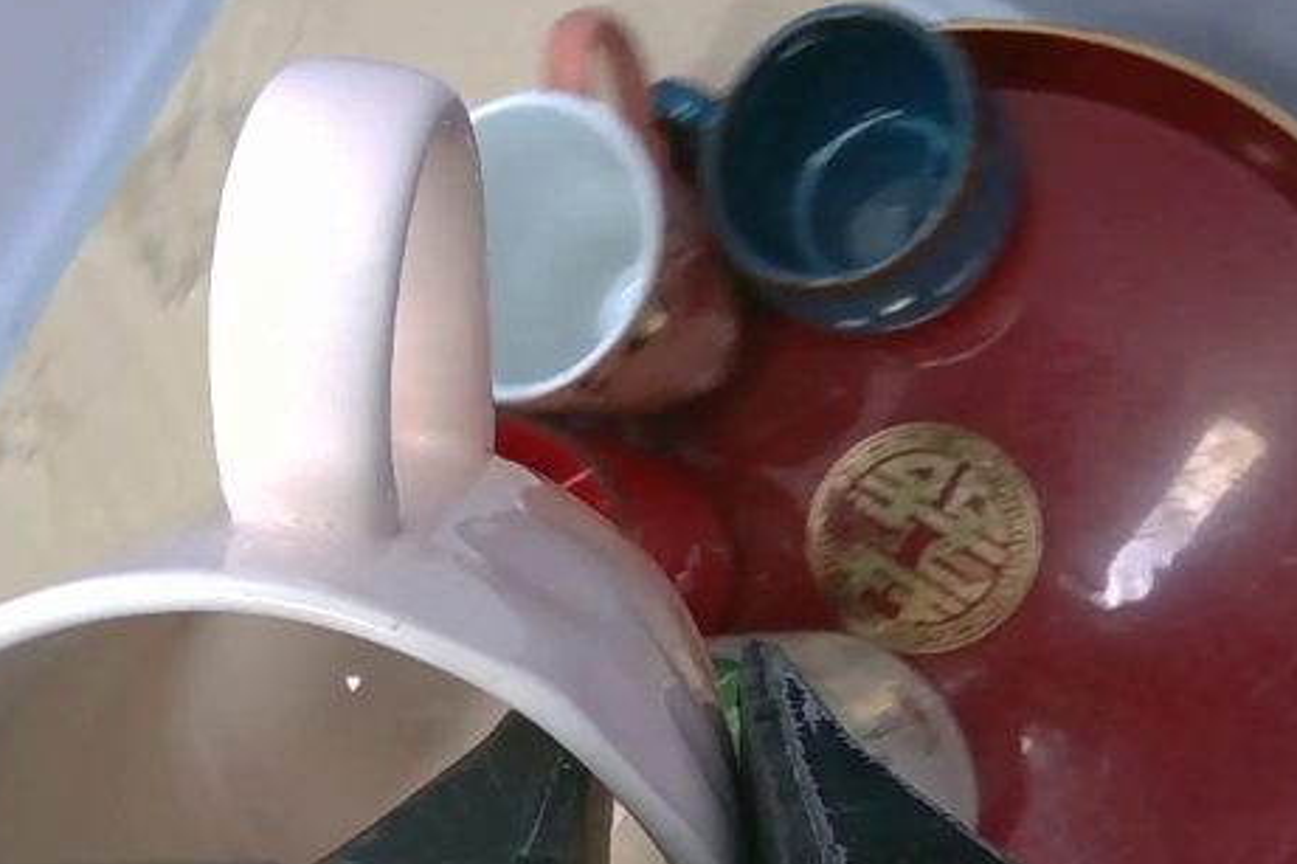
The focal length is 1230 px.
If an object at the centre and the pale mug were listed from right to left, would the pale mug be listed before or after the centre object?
after

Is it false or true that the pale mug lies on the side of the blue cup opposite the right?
true

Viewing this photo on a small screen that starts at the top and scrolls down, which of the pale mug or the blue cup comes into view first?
the blue cup

